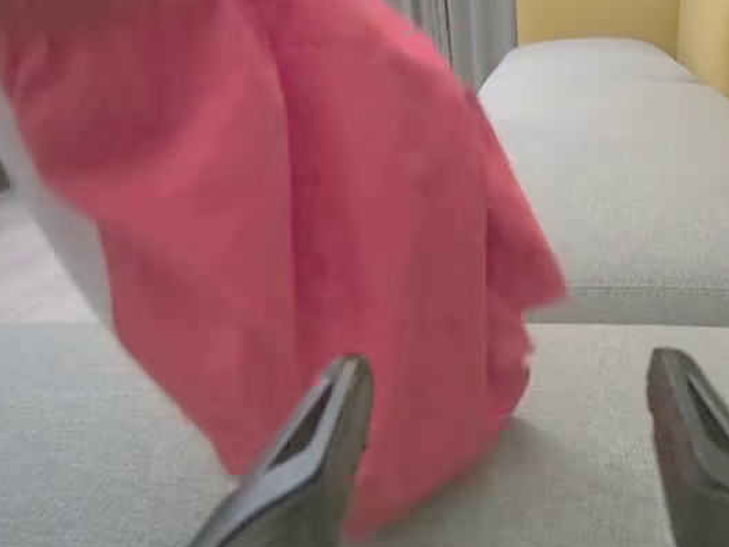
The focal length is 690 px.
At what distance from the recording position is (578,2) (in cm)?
260.6

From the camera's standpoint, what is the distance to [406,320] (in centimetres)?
21.8

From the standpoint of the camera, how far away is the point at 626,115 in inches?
41.08

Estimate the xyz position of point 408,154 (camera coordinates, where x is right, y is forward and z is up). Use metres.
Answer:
(0.013, 0.203, 0.035)

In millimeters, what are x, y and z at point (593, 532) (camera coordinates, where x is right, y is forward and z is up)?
(83, 234, -95)

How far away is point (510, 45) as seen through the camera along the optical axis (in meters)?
3.536

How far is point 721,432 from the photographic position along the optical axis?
8.0 cm

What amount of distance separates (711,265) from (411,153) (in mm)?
432

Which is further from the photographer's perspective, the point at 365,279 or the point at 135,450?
the point at 135,450

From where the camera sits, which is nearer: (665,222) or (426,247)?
(426,247)

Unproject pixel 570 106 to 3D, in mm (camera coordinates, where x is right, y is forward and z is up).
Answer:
(348, 1141, 287)

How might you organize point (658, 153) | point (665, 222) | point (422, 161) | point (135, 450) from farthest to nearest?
1. point (658, 153)
2. point (665, 222)
3. point (135, 450)
4. point (422, 161)

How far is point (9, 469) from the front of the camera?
0.334 m

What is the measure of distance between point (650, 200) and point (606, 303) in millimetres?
156

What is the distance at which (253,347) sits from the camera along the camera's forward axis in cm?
20.4

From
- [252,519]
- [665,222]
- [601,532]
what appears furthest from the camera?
[665,222]

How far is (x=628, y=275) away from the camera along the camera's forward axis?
0.550 metres

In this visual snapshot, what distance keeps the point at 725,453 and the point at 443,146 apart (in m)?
0.145

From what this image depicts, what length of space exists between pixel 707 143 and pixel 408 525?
0.774m

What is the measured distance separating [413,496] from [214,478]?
9.4cm

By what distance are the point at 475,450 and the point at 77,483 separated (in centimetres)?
17.3

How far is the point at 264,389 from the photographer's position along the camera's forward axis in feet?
0.678

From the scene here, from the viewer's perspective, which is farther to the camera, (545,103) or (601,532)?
(545,103)
